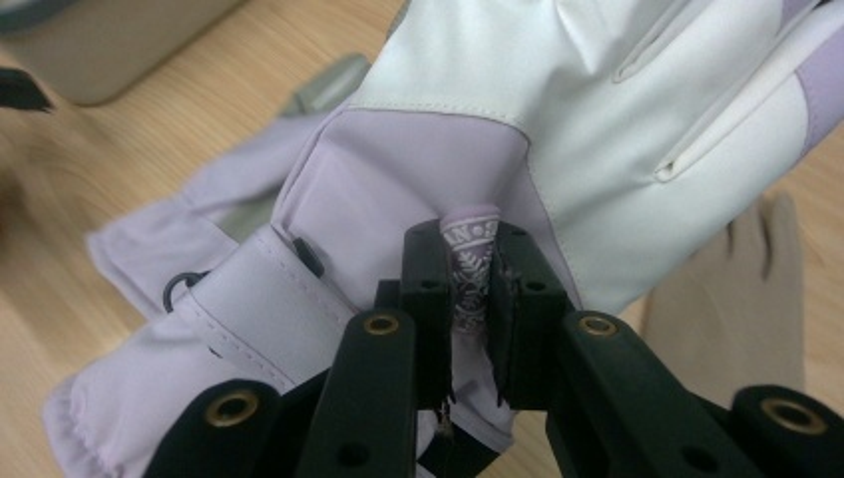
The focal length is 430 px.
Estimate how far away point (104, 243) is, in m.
0.270
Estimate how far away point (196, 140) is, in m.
0.327
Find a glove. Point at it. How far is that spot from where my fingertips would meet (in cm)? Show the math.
Where the fingertips would meet: pixel (455, 263), depth ≈ 11.2 cm
Glove: pixel (721, 331), depth ≈ 26.1 cm
Forward = object depth − fingertip depth = 26.1 − 11.2 = 14.9 cm
Right of the fingertips ≈ 17.3 cm
Down from the fingertips ≈ 5.0 cm
Total distance = √(forward² + right² + down²) = √(14.9² + 17.3² + 5.0²) = 23.4 cm
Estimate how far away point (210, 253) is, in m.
0.266
